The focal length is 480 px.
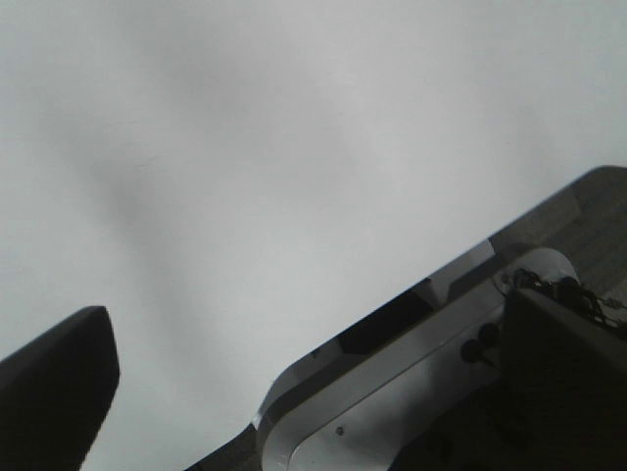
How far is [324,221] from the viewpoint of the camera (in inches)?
13.26

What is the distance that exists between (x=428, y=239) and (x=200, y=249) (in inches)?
6.53

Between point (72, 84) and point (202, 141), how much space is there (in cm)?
8.0

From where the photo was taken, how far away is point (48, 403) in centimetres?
9.2

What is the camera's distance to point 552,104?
377mm

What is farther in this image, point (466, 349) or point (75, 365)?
point (466, 349)

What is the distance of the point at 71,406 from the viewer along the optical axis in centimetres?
10.0

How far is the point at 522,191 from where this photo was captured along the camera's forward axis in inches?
14.89

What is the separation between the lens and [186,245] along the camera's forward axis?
0.314m

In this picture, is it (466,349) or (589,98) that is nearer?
(466,349)

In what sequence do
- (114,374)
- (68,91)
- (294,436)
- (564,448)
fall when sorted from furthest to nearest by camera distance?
(294,436) → (68,91) → (114,374) → (564,448)

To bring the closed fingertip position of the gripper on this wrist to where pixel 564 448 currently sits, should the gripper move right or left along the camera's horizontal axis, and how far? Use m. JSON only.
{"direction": "right", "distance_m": 0.051}

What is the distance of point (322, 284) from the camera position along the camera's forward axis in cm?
34.1

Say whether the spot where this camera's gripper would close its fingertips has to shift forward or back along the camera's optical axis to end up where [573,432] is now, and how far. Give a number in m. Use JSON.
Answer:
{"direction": "back", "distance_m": 0.026}

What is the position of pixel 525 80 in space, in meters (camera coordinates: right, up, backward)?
(0.162, 0.100, -0.368)

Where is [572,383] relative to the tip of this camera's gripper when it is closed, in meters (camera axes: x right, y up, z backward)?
(0.050, -0.001, 0.027)

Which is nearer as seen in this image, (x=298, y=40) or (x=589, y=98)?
(x=298, y=40)

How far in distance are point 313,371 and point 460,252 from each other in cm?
14.2

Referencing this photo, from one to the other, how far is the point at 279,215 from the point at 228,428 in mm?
150

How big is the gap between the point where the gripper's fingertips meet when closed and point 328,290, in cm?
22.4

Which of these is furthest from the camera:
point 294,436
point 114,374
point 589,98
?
point 589,98

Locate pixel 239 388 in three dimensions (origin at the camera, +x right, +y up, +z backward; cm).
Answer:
(-4.9, -11.9, -33.3)

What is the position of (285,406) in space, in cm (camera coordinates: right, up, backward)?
(-1.8, -12.9, -32.6)

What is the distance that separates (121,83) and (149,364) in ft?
0.581

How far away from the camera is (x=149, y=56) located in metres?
0.295

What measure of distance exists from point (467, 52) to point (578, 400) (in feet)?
1.012

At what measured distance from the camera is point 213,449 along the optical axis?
13.07 inches
